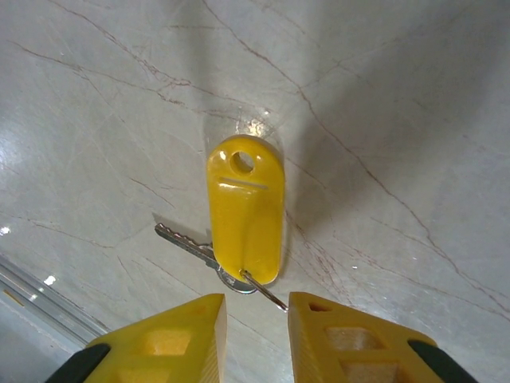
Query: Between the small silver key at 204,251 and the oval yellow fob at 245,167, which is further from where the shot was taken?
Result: the small silver key
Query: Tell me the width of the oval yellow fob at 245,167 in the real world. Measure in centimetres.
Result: 2.1 cm
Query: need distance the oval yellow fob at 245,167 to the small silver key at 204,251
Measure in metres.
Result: 0.040 m
